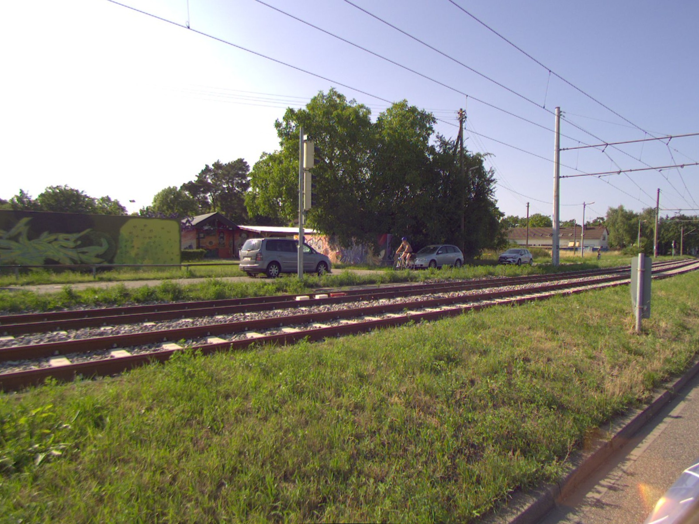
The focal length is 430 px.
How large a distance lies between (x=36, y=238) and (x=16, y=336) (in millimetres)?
17952

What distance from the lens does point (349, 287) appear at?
13.7m

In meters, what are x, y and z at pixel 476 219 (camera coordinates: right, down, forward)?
(10.02, -3.20, 34.05)

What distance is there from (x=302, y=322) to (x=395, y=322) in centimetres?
170

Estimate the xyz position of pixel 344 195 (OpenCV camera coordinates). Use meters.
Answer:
(-0.38, -4.52, 30.71)

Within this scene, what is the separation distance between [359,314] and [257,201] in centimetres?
2619

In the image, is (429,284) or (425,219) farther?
(425,219)

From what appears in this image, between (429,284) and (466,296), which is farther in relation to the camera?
(429,284)

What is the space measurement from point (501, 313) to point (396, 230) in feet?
85.3

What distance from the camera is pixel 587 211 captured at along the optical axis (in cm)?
6063

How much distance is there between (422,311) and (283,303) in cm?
302

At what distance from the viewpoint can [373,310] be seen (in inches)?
354

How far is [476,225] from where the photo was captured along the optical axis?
3475 cm

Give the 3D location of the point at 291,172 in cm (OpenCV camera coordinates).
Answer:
(-421, -624, 3126)

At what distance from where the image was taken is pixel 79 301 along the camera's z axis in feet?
29.7

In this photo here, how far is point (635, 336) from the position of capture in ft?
21.3

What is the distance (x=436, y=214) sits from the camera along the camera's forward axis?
31.9 meters

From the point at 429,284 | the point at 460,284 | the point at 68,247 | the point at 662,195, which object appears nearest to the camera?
the point at 429,284

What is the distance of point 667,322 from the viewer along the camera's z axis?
786cm

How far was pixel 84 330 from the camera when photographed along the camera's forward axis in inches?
259

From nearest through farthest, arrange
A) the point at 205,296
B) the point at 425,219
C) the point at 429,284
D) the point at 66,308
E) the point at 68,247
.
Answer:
the point at 66,308
the point at 205,296
the point at 429,284
the point at 68,247
the point at 425,219

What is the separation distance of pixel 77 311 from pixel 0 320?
44.9 inches

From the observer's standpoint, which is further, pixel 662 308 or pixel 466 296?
pixel 466 296
